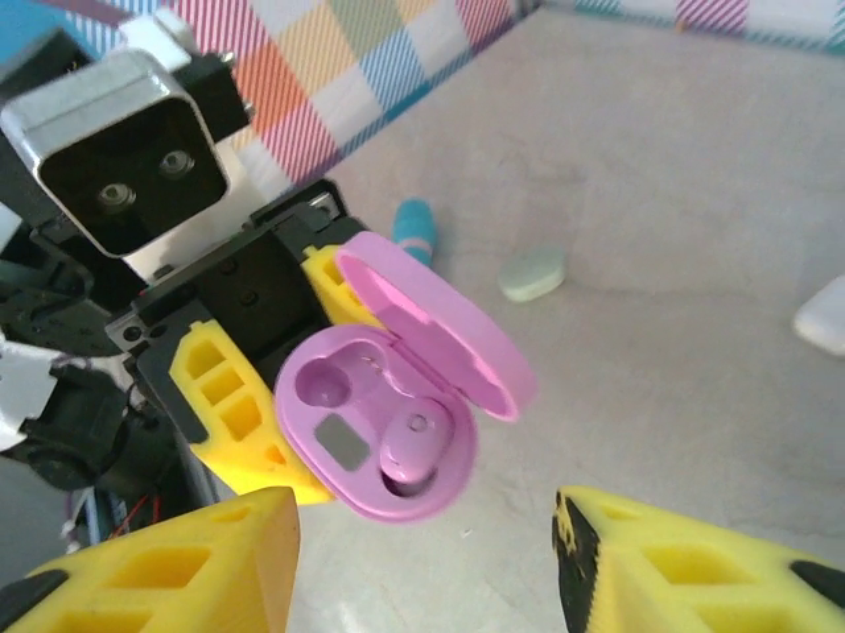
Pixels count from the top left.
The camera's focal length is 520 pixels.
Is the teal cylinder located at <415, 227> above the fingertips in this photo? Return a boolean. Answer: true
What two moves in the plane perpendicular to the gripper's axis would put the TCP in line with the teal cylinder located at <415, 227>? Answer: left by 0.005 m / down by 0.075 m
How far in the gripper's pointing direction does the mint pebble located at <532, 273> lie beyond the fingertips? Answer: 0.348 m
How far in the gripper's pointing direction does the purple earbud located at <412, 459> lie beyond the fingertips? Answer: 0.028 m
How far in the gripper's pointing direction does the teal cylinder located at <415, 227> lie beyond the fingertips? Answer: 0.437 m
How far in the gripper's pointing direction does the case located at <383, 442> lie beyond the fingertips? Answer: 0.032 m
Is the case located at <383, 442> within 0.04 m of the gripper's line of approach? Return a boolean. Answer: true
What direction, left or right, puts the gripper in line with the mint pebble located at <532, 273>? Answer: right
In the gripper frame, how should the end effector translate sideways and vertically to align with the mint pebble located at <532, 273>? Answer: right by 0.096 m / down by 0.089 m
